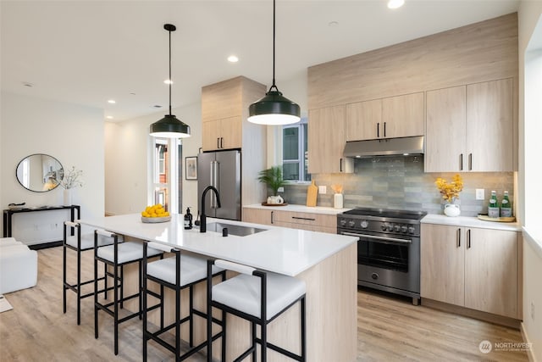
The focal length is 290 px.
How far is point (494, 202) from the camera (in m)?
2.896
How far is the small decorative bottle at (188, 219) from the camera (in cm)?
255.9
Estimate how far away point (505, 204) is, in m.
2.855
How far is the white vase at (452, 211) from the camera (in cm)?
307.8
